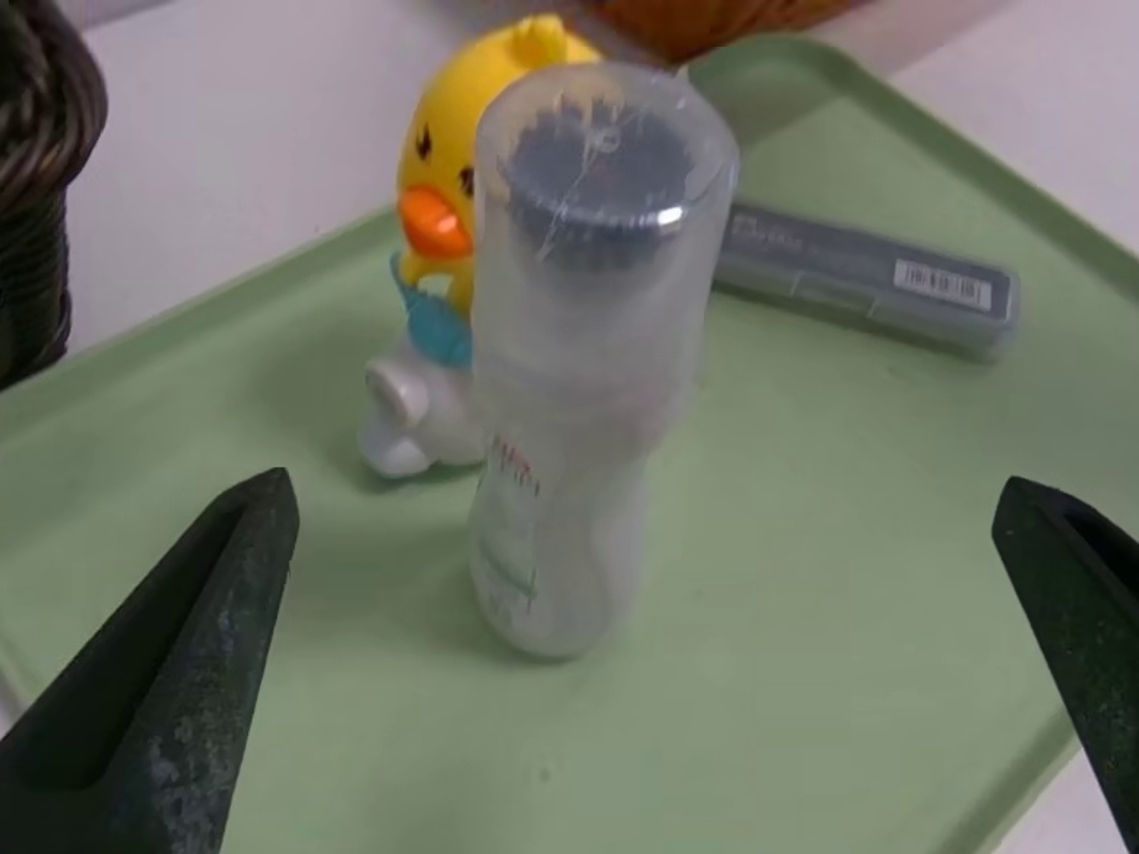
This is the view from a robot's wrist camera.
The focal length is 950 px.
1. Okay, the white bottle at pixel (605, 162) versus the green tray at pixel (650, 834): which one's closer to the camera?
The white bottle.
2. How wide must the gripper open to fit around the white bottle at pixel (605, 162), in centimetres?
3.8 cm.
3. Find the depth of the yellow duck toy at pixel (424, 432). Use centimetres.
25.3 cm.
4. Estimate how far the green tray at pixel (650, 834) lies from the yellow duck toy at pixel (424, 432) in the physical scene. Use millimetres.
119 mm.
